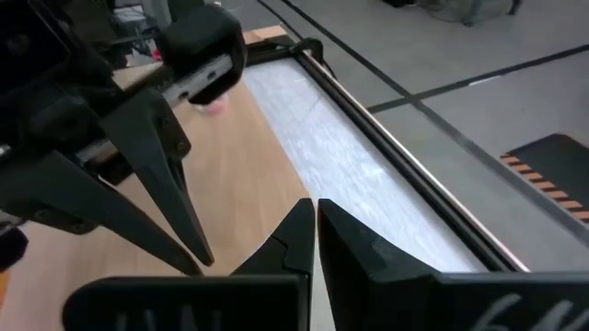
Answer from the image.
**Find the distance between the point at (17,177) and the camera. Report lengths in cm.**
11.1

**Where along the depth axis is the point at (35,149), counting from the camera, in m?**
0.120

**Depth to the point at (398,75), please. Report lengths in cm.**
224.9

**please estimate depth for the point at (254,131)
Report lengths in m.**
0.275

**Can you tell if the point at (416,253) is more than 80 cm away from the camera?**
No.

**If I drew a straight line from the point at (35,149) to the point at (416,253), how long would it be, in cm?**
35.0

